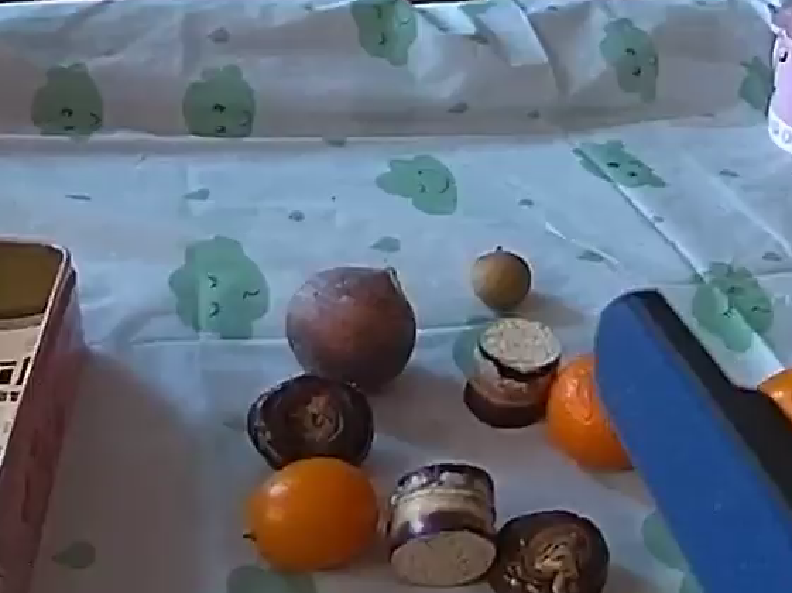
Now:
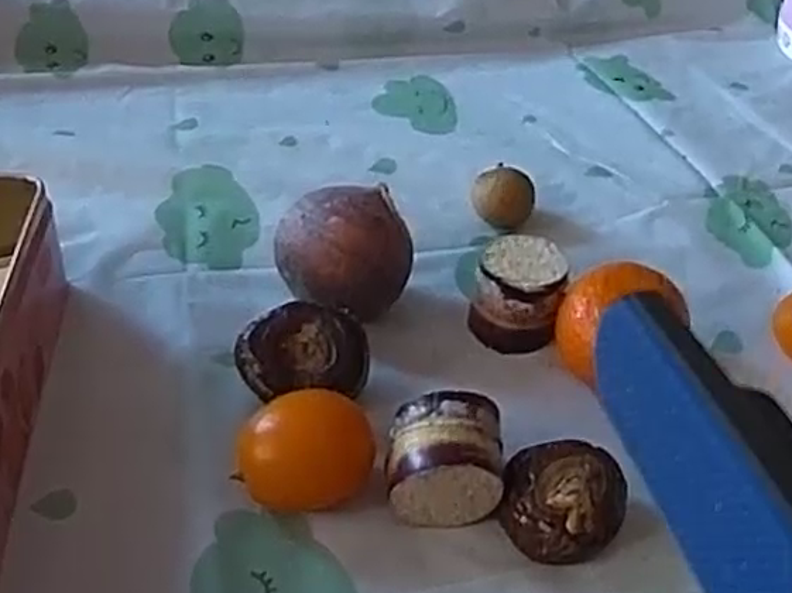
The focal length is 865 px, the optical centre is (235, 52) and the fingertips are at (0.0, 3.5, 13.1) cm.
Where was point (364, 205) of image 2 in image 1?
[373, 286]
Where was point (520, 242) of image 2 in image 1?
[516, 324]
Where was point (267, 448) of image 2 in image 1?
[278, 510]
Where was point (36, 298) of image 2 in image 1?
[59, 361]
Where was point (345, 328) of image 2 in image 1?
[351, 400]
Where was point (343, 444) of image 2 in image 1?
[349, 508]
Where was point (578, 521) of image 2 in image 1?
[564, 584]
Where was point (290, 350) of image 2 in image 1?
[300, 420]
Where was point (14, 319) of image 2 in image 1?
[42, 382]
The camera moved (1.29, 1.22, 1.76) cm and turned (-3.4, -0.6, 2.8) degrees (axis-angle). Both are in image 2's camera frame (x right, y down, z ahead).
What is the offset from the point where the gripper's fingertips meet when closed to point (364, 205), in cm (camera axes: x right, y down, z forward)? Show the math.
In image 1: (373, 286)
Lens distortion: too large to triangulate
Estimated depth ≈ 29.1 cm
Right of the camera = (x - centre x) · depth / focal length = (364 - 235) · 29.1 / 865 = 4.3 cm
Down from the camera = (y - centre y) · depth / focal length = (205 - 52) · 29.1 / 865 = 5.1 cm
From the fingertips = (right, down, depth) - fingertips = (4.3, 5.1, 29.1) - (0.0, 3.5, 13.1) = (4.3, 1.6, 16.0) cm
Between the fingers? no
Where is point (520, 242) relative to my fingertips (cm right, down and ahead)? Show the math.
In image 1: (516, 324)
Lens distortion: too large to triangulate
Estimated depth ≈ 29.3 cm
Right of the camera ≈ 10.2 cm
Down from the camera ≈ 6.8 cm
From the fingertips = (right, down, depth) - fingertips = (10.2, 6.8, 29.3) - (0.0, 3.5, 13.1) = (10.2, 3.3, 16.2) cm
Between the fingers? no
